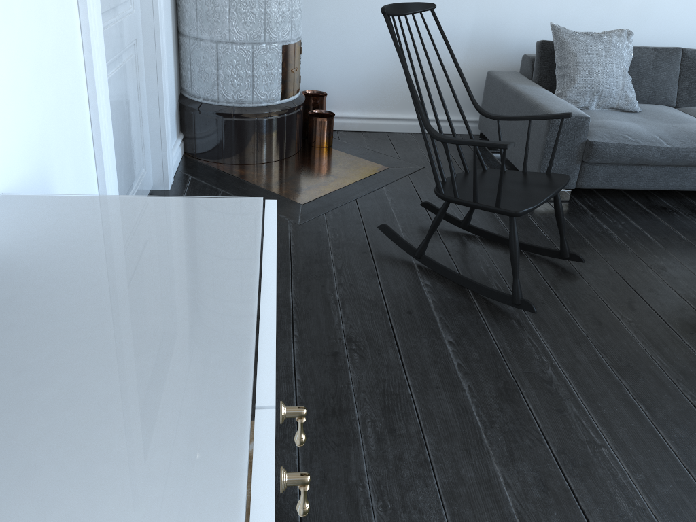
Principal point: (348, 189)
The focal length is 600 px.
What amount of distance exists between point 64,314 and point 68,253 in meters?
0.96

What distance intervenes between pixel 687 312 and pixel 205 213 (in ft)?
28.9

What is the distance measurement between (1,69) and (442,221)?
2082mm

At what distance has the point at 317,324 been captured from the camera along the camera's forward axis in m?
2.08

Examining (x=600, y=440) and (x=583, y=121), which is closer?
(x=600, y=440)

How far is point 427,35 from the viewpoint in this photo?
3.93m

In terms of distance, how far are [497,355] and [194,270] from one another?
8513 millimetres

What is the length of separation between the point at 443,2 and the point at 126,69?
2.20 metres

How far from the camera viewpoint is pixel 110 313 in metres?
9.33

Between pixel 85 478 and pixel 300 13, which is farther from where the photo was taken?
pixel 85 478

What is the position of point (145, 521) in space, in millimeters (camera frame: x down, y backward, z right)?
(4416, -7960, -2689)

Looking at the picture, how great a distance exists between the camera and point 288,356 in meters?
1.92

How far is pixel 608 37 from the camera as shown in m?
3.53

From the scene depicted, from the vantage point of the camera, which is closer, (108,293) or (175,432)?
(175,432)

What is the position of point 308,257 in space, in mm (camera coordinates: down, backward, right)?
(283, -2502, -166)

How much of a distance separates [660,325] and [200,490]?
7.80 meters

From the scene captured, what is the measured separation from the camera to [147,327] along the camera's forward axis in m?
9.38

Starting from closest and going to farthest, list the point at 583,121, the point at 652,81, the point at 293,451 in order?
the point at 293,451 < the point at 583,121 < the point at 652,81

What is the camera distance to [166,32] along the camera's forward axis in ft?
9.90

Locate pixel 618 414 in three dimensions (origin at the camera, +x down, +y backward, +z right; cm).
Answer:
(67, -177, 80)

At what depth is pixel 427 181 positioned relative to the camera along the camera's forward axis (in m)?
3.37

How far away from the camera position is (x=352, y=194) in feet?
10.3

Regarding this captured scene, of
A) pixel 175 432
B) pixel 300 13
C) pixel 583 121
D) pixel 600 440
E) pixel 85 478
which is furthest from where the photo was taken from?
pixel 175 432
